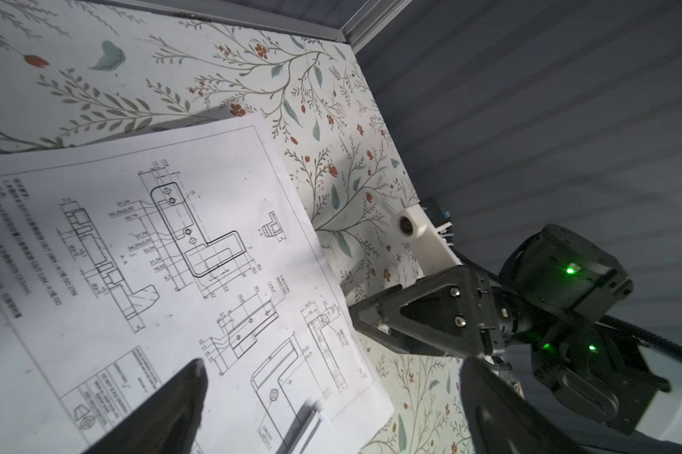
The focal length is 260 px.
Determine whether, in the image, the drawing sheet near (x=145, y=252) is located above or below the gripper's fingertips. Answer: Above
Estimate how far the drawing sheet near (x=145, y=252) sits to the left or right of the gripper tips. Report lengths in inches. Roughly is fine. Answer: Left 5 inches
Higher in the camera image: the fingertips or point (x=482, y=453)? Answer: The fingertips
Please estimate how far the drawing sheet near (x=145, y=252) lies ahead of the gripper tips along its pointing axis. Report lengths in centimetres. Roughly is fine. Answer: Roughly 8 centimetres
